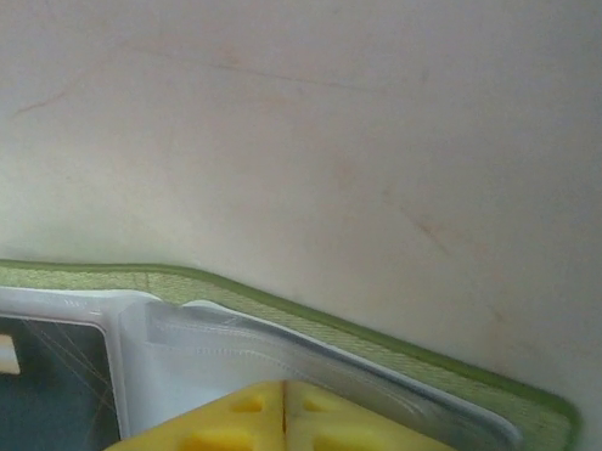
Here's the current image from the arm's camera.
From the viewpoint of this photo, the spot at (530, 343) is 0.072 m away.
The scene depth at the spot at (432, 427) is 0.082 m.
The distance from the camera to the spot at (506, 55) is 0.062 m.
For the spot at (528, 399) versus the spot at (209, 168), closer to the camera is the spot at (528, 399).
The straight-line distance between the spot at (591, 450) and the spot at (209, 168) is 0.079 m.
